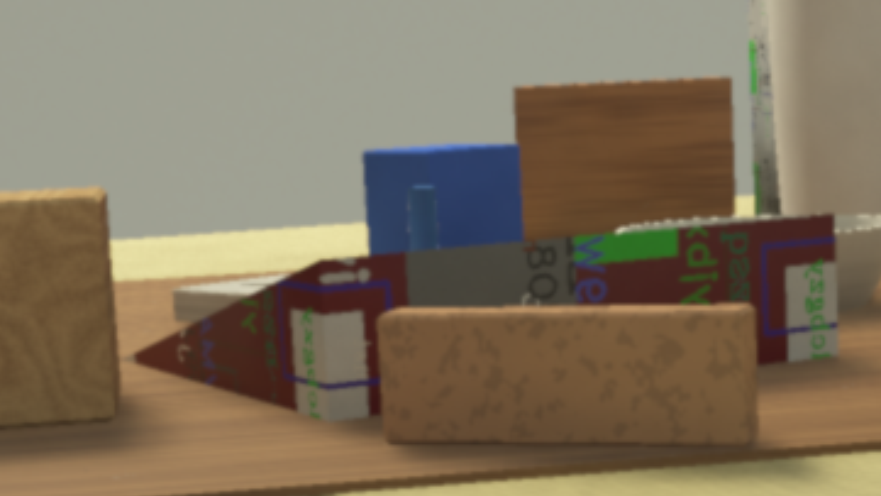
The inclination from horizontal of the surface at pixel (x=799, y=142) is 87 degrees.
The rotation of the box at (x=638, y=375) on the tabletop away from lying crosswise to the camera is 20 degrees.
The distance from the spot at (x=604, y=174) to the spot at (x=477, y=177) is 9.0 centimeters.
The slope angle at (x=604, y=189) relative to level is 90 degrees.
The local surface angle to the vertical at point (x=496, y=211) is 0 degrees.
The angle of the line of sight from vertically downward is 86 degrees.
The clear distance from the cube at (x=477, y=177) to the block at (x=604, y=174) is 4.0 centimeters.
